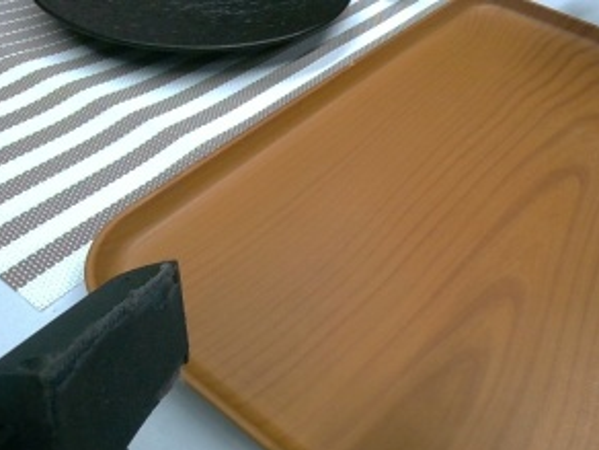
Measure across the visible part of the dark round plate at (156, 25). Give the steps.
Actual span ≈ 14.4 cm
Edges: (68, 25), (323, 25)
Span in pixels = 323 − 68 = 255 px
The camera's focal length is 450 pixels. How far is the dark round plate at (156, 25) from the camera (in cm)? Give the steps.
Distance from the camera = focal length × actual span ÷ span in pixels = 450 × 14.4 ÷ 255 = 25.4 cm
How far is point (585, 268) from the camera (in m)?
0.201
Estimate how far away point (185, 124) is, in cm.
23.7
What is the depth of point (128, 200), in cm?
20.1
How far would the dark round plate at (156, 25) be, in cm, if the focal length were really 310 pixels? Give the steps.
Distance from the camera = focal length × actual span ÷ span in pixels = 310 × 14.4 ÷ 255 = 17.5 cm
